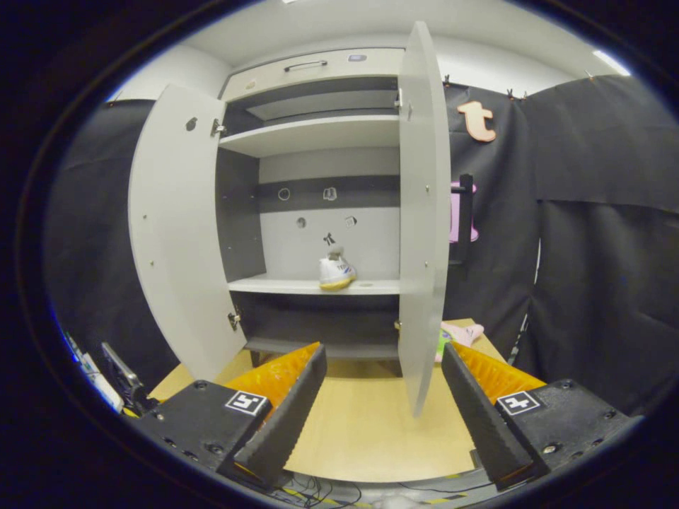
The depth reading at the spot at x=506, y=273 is 893 mm.
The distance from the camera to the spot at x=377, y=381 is 537 mm.
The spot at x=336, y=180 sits 721 mm from the camera.
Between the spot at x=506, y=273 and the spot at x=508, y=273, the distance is 13 mm.
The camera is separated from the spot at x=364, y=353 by 522 mm.
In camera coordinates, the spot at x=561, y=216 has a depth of 616 mm.
